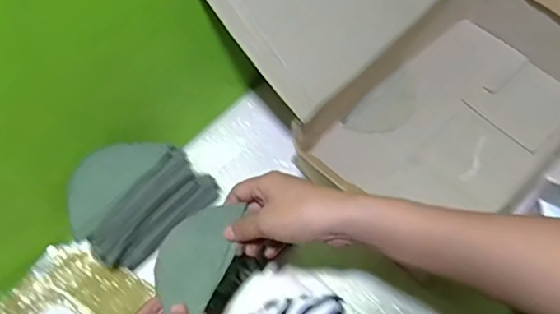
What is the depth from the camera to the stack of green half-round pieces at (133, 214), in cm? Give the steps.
Edges: (77, 242), (183, 151)
Real size across the view ≈ 14.4 cm
Size in pixels = √((183 − 77)² + (242 − 151)²) = 140 px
Focal length ≈ 550 px
Distance = focal length × real size ÷ size in pixels = 550 × 14.4 ÷ 140 = 56.6 cm
